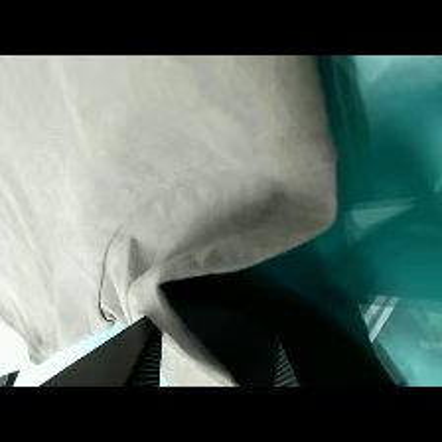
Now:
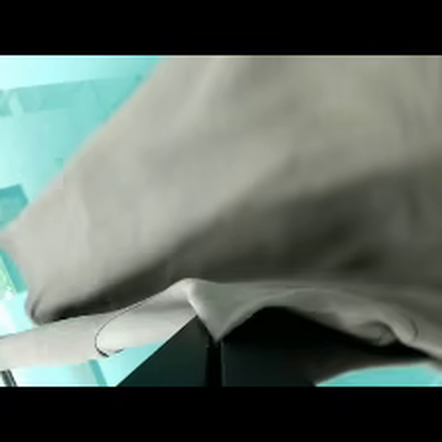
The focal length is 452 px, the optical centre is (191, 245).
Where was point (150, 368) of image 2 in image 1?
on the gripper
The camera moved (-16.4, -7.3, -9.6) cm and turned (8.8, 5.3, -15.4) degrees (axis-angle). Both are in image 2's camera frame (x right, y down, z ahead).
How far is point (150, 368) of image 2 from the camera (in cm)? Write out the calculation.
Same point in image 1: it moves with the camera, so can't triangulate
Depth ≈ 13.7 cm
